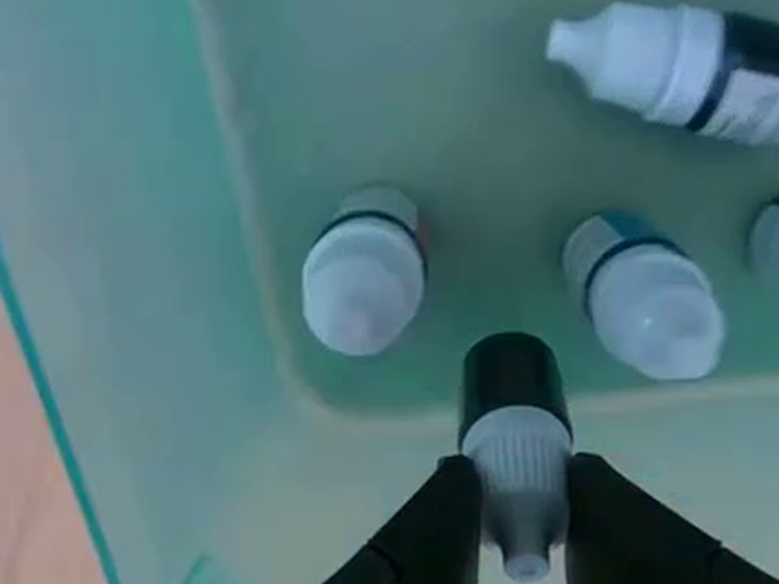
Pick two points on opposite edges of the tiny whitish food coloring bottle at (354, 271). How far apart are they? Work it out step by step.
Real size ≈ 1.8 cm
Edge pixels: (303, 271), (424, 271)
Size in the image = 424 − 303 = 121 px
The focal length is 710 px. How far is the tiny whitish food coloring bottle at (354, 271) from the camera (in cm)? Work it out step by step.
Distance from the camera = focal length × real size / size in the image = 710 × 1.8 / 121 = 10.6 cm
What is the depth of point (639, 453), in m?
0.156
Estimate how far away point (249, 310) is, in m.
0.140
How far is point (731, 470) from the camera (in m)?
0.159
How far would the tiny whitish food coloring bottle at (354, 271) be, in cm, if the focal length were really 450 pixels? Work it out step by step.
Distance from the camera = focal length × real size / size in the image = 450 × 1.8 / 121 = 6.7 cm
